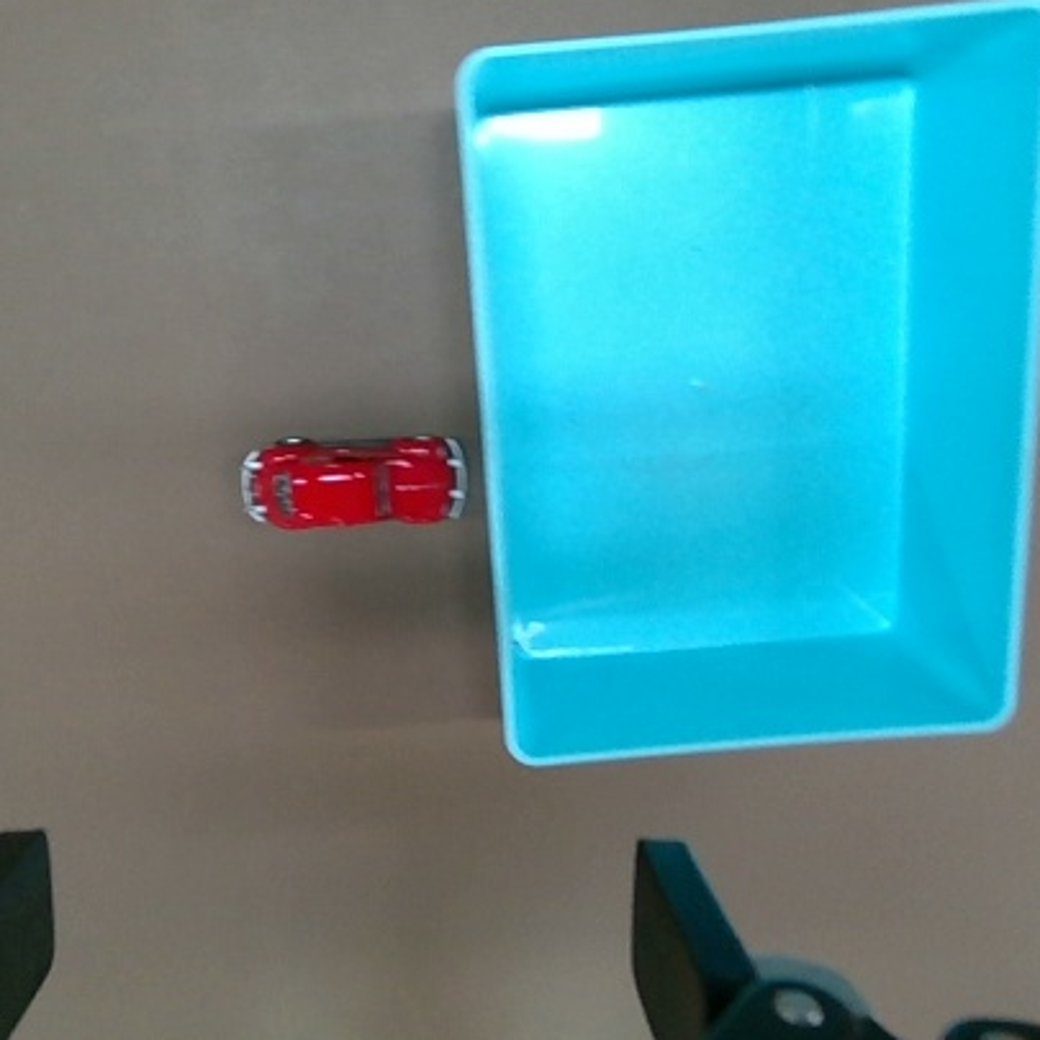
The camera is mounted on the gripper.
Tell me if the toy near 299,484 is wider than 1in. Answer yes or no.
Yes.
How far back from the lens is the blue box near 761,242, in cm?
50.5cm.
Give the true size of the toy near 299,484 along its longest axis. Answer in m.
0.118m.
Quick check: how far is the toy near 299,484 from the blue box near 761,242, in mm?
266mm.
